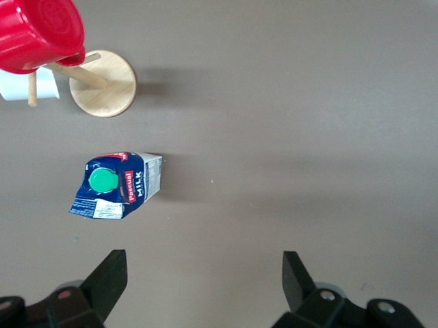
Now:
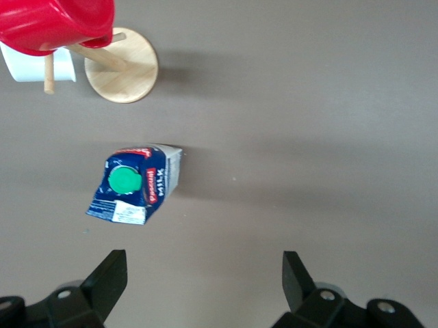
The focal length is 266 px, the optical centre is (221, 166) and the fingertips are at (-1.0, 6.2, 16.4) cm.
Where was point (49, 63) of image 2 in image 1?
[32, 80]
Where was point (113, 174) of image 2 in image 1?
[93, 175]
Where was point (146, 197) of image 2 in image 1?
[124, 196]
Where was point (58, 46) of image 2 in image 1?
[38, 65]
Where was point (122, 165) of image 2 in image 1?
[101, 167]
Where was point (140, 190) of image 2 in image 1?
[117, 188]
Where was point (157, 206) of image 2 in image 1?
[137, 205]
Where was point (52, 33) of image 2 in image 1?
[31, 54]
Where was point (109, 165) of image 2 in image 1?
[89, 167]
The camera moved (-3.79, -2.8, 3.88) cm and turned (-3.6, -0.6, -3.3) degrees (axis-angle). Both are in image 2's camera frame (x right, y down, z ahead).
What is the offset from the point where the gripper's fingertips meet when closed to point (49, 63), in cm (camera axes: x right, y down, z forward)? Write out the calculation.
Match in image 1: (32, 80)
Lens distortion: small
With the camera's turn undone = (32, 80) rotated by (3.6, 0.6, 3.3) degrees = (38, 51)
Disparity in y = 51 - 63 = -12 px
Pixels from centre = 51 - 166 = -115 px
Depth = (focal length × move down - pixels from centre × move ahead) / disparity = (266 × (-2.8) - (-115) × 3.88) / (-12) = (-744.8 - (-446.2)) / (-12) = -298.6 / (-12) = 24.9 cm
Right of the camera ≈ -16.3 cm
Down from the camera ≈ -9.8 cm
Offset = (right, down, depth) - fingertips = (-16.3, -9.8, 24.9) - (-1.0, 6.2, 16.4) = (-15.3, -16.0, 8.5) cm
Between the fingers? no
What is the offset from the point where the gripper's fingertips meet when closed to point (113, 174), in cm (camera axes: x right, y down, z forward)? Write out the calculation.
Match in image 1: (93, 175)
Lens distortion: small
With the camera's turn undone = (93, 175) rotated by (3.6, 0.6, 3.3) degrees = (96, 151)
Disparity in y = 151 - 174 = -23 px
Pixels from centre = 151 - 166 = -15 px
Depth = (focal length × move down - pixels from centre × move ahead) / disparity = (266 × (-2.8) - (-15) × 3.88) / (-23) = (-744.8 - (-58.2)) / (-23) = -686.6 / (-23) = 29.9 cm
Right of the camera = (x - centre x) × depth / focal length = (113 - 221) × 29.9 / 266 = -12.1 cm
Down from the camera = (y - centre y) × depth / focal length = (174 - 166) × 29.9 / 266 = 0.9 cm
Offset = (right, down, depth) - fingertips = (-12.1, 0.9, 29.9) - (-1.0, 6.2, 16.4) = (-11.1, -5.3, 13.5) cm
Between the fingers? no
